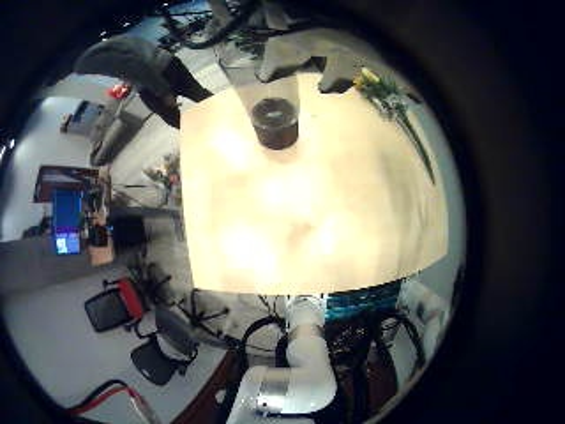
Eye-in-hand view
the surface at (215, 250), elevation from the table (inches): 0.0
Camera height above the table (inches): 14.2
